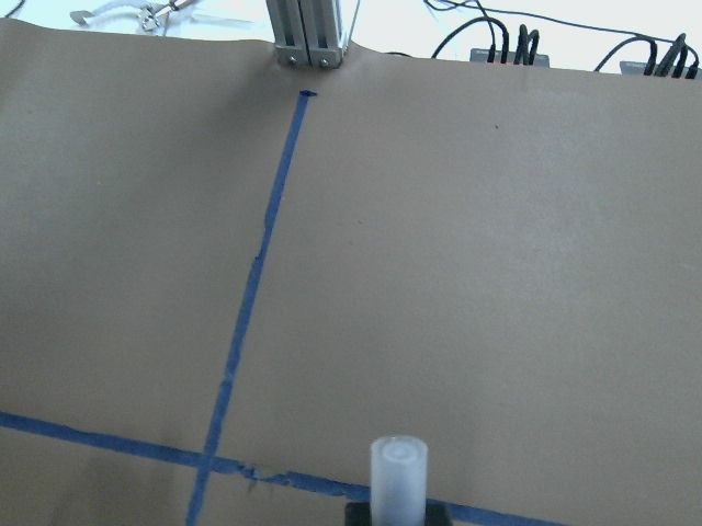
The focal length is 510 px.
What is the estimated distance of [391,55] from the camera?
0.511 meters

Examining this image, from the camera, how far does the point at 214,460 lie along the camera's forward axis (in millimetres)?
360

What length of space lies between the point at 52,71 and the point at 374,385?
1.555 feet

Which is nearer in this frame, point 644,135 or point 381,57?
point 644,135

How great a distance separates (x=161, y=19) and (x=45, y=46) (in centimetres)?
18.3

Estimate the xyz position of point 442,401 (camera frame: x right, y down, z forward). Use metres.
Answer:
(0.065, 0.102, 0.367)

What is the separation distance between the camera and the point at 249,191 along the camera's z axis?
45.5 cm

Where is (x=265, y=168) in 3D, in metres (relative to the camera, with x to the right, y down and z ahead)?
(-0.079, -0.085, 0.465)

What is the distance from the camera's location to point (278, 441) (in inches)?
14.30

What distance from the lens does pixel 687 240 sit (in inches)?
16.01

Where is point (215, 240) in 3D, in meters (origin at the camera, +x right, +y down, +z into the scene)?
(-0.118, -0.018, 0.437)

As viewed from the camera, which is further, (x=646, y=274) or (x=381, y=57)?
(x=381, y=57)

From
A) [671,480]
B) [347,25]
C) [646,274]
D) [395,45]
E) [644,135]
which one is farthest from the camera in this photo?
[395,45]

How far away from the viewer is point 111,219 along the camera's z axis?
45.3 cm

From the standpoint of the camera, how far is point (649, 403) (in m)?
0.356

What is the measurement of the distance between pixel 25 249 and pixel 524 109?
468mm

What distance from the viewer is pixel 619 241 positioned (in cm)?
41.0

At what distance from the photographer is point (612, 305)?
389 mm

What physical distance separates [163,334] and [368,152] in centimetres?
23.6

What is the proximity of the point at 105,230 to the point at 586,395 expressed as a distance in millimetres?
413

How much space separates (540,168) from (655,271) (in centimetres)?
12.5

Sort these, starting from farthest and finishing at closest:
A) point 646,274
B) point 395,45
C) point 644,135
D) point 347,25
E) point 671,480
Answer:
point 395,45 > point 347,25 > point 644,135 > point 646,274 > point 671,480
